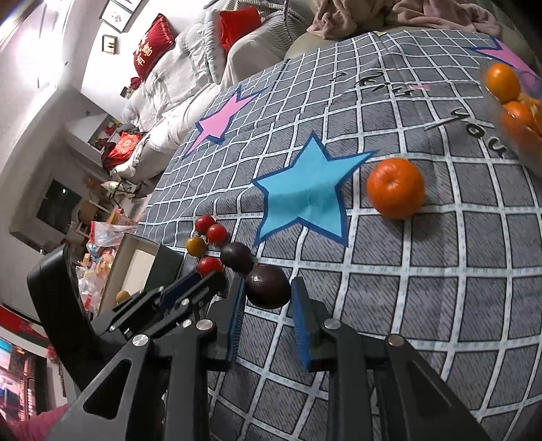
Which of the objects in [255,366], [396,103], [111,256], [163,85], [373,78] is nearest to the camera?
[255,366]

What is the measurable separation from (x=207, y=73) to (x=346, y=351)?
4.305 ft

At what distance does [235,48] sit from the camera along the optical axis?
25.72 inches

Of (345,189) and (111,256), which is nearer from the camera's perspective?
(345,189)

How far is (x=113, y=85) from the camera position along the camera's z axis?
1989 millimetres

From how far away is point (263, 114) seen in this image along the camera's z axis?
307mm

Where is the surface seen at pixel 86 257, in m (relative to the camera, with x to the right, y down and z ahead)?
(-1.007, 0.189, 0.840)

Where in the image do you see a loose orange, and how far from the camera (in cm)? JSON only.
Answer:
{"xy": [395, 187], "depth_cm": 10.7}

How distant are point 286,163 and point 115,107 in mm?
3633

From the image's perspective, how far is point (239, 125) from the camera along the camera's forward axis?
33.7cm

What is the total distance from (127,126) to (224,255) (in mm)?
3097

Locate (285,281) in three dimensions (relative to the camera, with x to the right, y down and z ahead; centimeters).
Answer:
(0.9, 3.5, 12.2)

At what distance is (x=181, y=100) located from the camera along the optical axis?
1.582 metres

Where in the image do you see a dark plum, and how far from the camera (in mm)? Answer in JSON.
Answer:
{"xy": [268, 286], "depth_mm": 118}

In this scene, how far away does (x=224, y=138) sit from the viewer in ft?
1.122

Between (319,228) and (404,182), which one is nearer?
(404,182)

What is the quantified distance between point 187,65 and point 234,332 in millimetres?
1956

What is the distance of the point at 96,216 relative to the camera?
3791 mm

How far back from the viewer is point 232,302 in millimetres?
91
